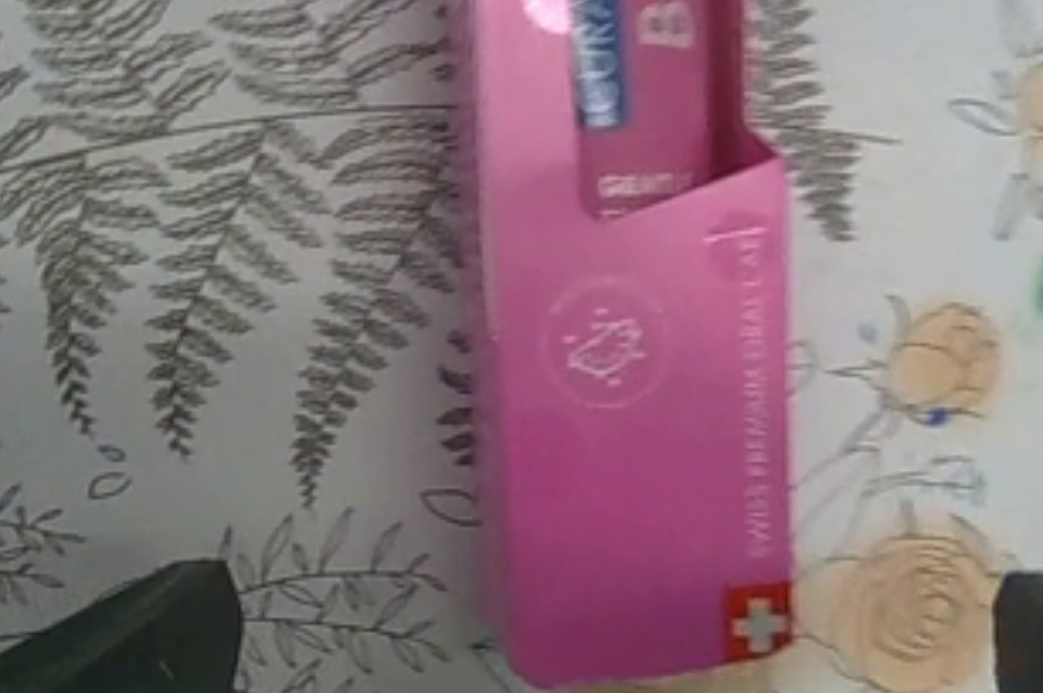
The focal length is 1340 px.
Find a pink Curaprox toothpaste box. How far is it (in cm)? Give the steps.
Position in the image: (630, 310)
Endpoints: (462, 153), (753, 135)
Size in the image = sqrt((753 - 462)^2 + (153 - 135)^2) = 292 px
Real size ≈ 3.6 cm
Distance from the camera = focal length * real size / size in the image = 1340 * 3.6 / 292 = 16.5 cm
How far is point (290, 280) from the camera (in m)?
0.178
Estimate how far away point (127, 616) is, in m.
0.128
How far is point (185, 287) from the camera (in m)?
0.175
